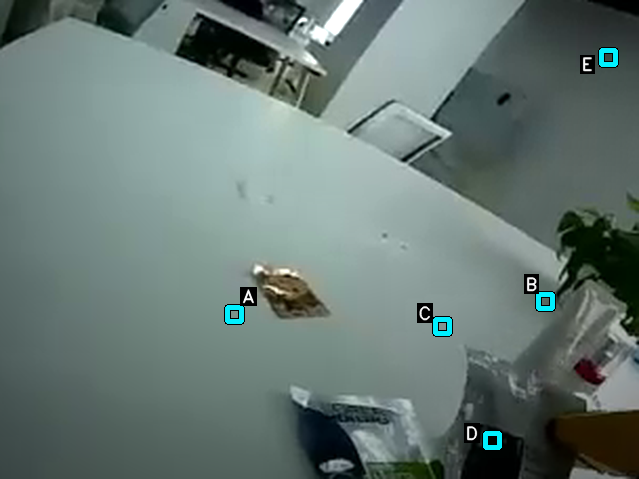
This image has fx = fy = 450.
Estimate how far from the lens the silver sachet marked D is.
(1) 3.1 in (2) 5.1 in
2
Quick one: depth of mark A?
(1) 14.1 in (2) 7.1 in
1
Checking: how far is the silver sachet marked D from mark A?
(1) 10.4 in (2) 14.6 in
1
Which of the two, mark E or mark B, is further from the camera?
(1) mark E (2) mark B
1
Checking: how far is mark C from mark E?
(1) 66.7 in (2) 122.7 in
2
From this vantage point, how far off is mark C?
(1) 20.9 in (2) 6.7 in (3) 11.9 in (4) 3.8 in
1
